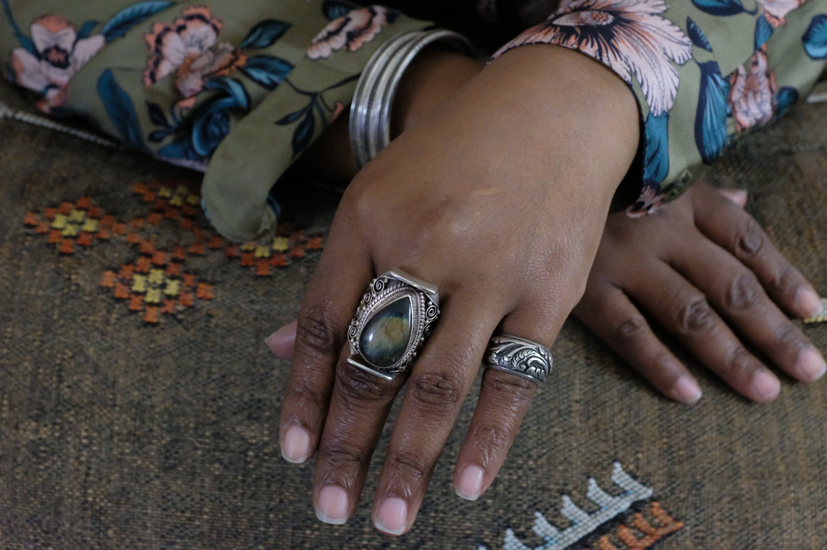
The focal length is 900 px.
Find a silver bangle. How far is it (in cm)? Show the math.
Pixel: (386, 86)
Edge pixels: (351, 149), (432, 30)
Span in the image = √((432 - 351)² + (149 - 30)²) = 144 px
Actual span ≈ 5.9 cm
Distance = focal length × actual span / span in the image = 900 × 5.9 / 144 = 36.9 cm
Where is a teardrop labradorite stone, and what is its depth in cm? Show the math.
Pixel: (387, 334)
Edge pixels: (371, 364), (407, 296)
Span in the image = √((407 - 371)² + (364 - 296)²) = 77 px
Actual span ≈ 2.5 cm
Distance = focal length × actual span / span in the image = 900 × 2.5 / 77 = 29.2 cm
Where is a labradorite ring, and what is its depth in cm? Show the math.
Pixel: (392, 323)
Edge pixels: (367, 370), (416, 278)
Span in the image = √((416 - 367)² + (370 - 278)²) = 104 px
Actual span ≈ 3.4 cm
Distance = focal length × actual span / span in the image = 900 × 3.4 / 104 = 29.4 cm
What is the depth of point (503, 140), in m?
0.312
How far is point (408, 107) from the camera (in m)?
0.382
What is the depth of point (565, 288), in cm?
31.1
